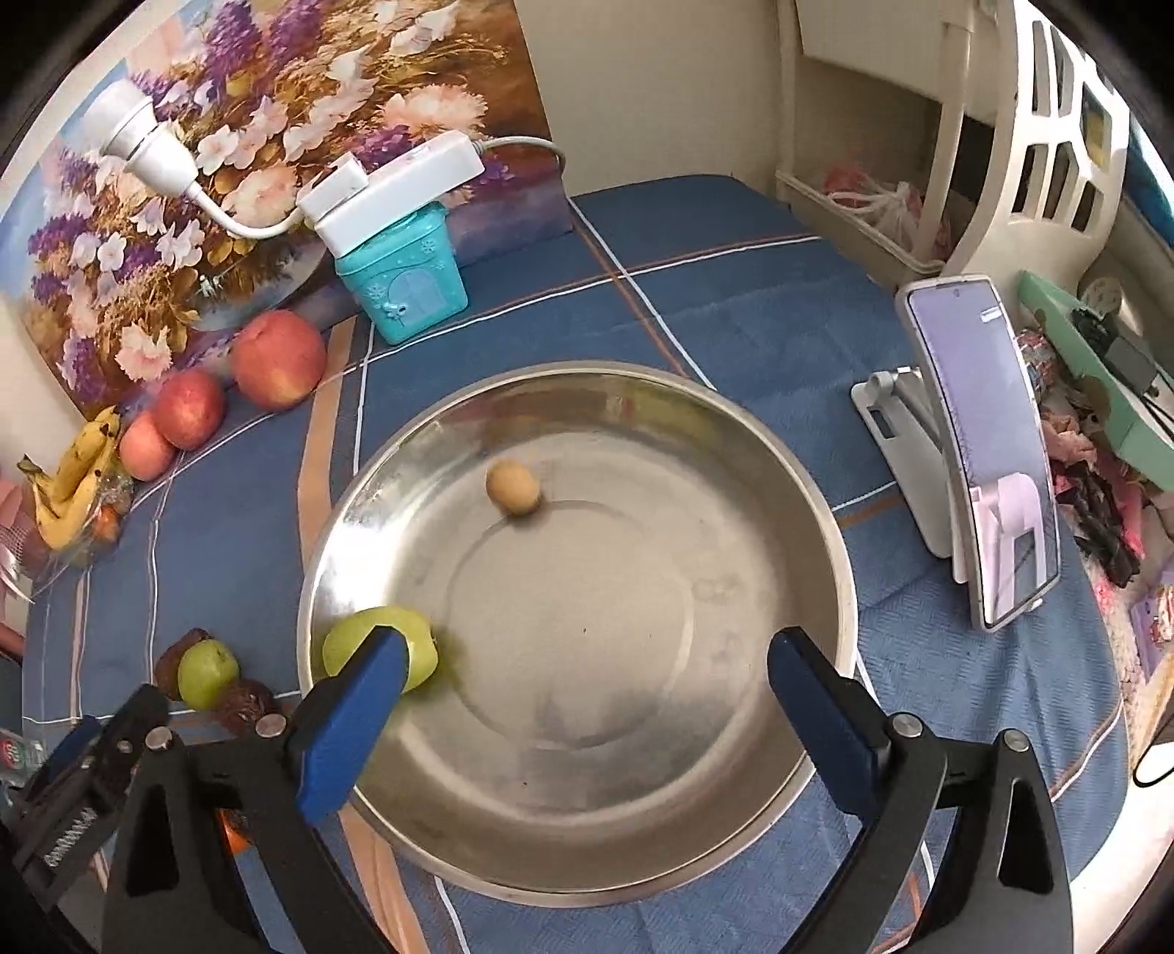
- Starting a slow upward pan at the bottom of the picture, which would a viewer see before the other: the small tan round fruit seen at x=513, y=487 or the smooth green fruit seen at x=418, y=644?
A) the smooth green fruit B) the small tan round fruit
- A) the smooth green fruit
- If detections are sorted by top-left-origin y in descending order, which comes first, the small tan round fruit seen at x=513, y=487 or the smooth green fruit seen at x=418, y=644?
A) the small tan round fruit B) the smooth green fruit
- B) the smooth green fruit
